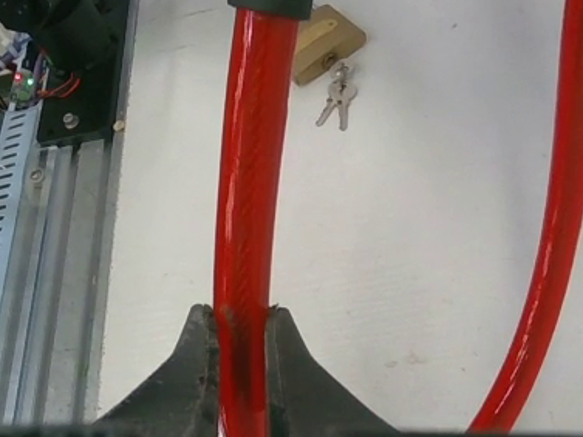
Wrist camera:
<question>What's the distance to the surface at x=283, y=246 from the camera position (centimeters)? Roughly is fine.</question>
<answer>It's 41 centimeters away.</answer>
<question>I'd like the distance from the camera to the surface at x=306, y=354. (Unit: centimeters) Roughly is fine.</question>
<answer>Roughly 11 centimeters.</answer>
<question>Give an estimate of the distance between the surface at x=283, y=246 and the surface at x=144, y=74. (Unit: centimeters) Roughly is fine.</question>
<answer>Somewhere around 22 centimeters.</answer>
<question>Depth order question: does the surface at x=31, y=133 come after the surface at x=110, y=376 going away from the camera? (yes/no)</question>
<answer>yes</answer>
